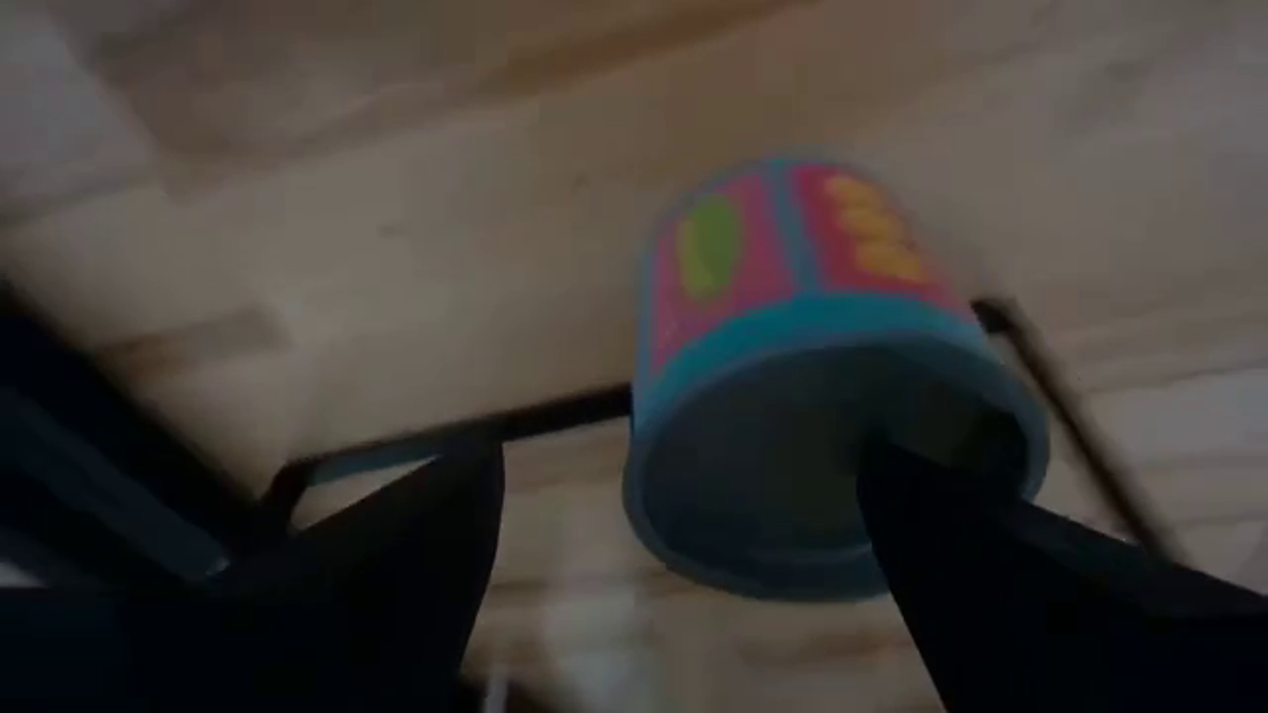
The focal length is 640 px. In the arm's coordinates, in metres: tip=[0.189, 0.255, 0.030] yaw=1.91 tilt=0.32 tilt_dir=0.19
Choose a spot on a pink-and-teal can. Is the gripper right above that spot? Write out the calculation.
Pink-and-teal can: pixel (823, 377)
Spot straight below the gripper: (697, 473)
Gap right in the image ≈ 0.017 m
Gap up in the image ≈ 0.022 m
Image right, in the arm's axes = (cos(yaw), sin(yaw)) = (cos(1.91), sin(1.91)) = (-0.333, 0.943)
Image up, in the arm's axes = (-sin(yaw), cos(yaw)) = (-0.943, -0.333)
Move = gap right × image right + gap up × image up = 0.017 × (-0.333, 0.943) + 0.022 × (-0.943, -0.333) = (-0.026, 0.009) m
Target = tip + move = (0.189, 0.255) + (-0.026, 0.009) = (0.163, 0.264) m
Length of the move = √((-0.026)² + 0.009²) = 0.028 m
Lined up (within 0.02 m)? 0.028 ≥ 0.02, so no
